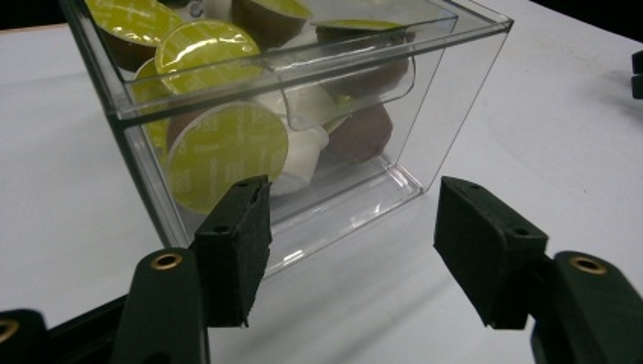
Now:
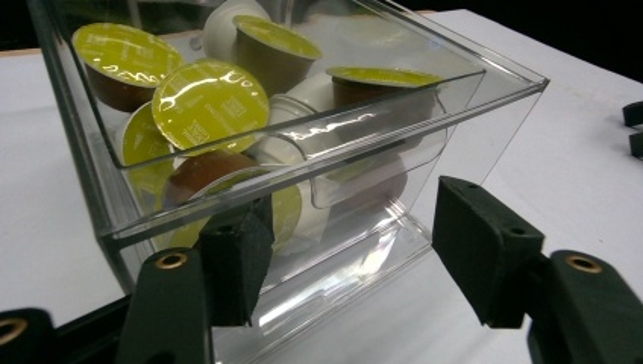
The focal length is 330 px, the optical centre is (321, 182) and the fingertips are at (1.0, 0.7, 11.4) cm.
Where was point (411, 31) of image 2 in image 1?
out of view
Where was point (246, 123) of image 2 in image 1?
[240, 75]
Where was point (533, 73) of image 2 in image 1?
[498, 15]
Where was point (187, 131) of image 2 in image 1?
[188, 83]
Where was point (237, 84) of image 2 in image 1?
[231, 39]
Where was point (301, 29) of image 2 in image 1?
out of view
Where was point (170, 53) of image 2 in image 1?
[172, 17]
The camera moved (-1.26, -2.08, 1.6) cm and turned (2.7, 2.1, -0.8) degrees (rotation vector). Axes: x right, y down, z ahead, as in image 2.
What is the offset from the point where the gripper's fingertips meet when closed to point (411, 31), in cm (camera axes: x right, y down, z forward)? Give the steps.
In image 1: out of view, so can't triangulate
Estimated depth ≈ 16.7 cm
Right of the camera = (x − centre x) × depth / focal length = (411 − 321) × 16.7 / 330 = 4.6 cm
Down from the camera = (y − centre y) × depth / focal length = (31 − 182) × 16.7 / 330 = -7.6 cm
From the fingertips = (right, down, depth) − fingertips = (4.6, -7.6, 16.7) − (1.0, 0.7, 11.4) = (3.6, -8.3, 5.3) cm
If I closed now, would that point be between the fingertips? no
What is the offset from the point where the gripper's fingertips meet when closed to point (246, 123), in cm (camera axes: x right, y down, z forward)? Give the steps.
In image 1: (240, 75)
Lens distortion: small
With the camera's turn undone = (240, 75) rotated by (-2.7, -2.1, 0.8) degrees = (230, 90)
Shift in y = 90 − 123 = -33 px
Pixels from centre = 90 − 182 = -92 px
Depth = (focal length × move down − pixels from centre × move ahead) / shift = (330 × (-2.08) − (-92) × 1.6) / (-33) = (-686.4 − (-147.2)) / (-33) = -539.2 / (-33) = 16.3 cm
Right of the camera = (x − centre x) × depth / focal length = (246 − 321) × 16.3 / 330 = -3.7 cm
Down from the camera = (y − centre y) × depth / focal length = (123 − 182) × 16.3 / 330 = -2.9 cm
From the fingertips = (right, down, depth) − fingertips = (-3.7, -2.9, 16.3) − (1.0, 0.7, 11.4) = (-4.7, -3.6, 4.9) cm
If I closed now, would that point be between the fingertips? no
